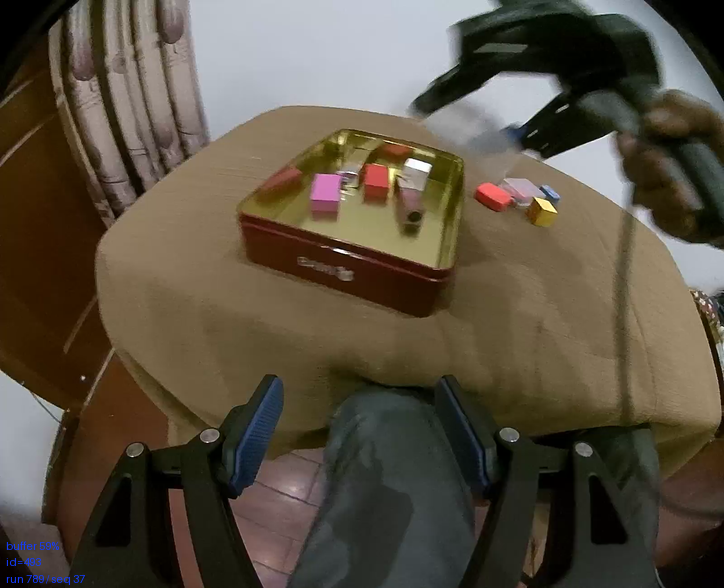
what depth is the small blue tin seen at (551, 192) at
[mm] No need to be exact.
approximately 333 mm
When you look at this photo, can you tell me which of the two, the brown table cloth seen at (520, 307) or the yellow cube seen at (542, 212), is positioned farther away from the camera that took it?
the yellow cube
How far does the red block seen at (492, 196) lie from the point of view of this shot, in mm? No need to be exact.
approximately 309 mm
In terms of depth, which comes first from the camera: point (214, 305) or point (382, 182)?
point (214, 305)
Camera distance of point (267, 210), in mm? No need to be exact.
approximately 237 mm
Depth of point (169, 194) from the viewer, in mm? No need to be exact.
approximately 292 mm
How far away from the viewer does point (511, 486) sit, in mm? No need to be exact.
approximately 50 mm
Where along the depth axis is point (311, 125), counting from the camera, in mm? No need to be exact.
approximately 446 mm
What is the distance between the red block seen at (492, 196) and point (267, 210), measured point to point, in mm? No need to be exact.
approximately 268 mm
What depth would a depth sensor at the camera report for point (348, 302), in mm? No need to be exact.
approximately 206 mm
